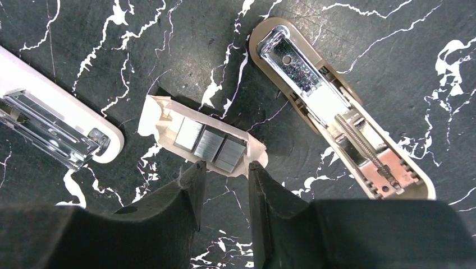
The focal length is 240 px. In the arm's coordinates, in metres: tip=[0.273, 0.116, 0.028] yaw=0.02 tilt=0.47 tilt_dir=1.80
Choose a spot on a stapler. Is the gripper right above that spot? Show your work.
Stapler: pixel (42, 112)
Spot straight below the gripper: (226, 162)
Gap right in the image ≈ -0.107 m
Gap up in the image ≈ 0.033 m
Image right, in the arm's axes = (cos(yaw), sin(yaw)) = (cos(0.02), sin(0.02)) = (1.000, 0.020)
Image up, in the arm's axes = (-sin(yaw), cos(yaw)) = (-0.020, 1.000)
Move = gap right * image right + gap up * image up = -0.107 * (1.000, 0.020) + 0.033 * (-0.020, 1.000) = (-0.108, 0.031) m
Target = tip + move = (0.273, 0.116) + (-0.108, 0.031) = (0.165, 0.147) m
Length of the move = sqrt((-0.108)^2 + 0.031^2) = 0.112 m
Lined up (within 0.02 m)? 0.112 >= 0.02, so no
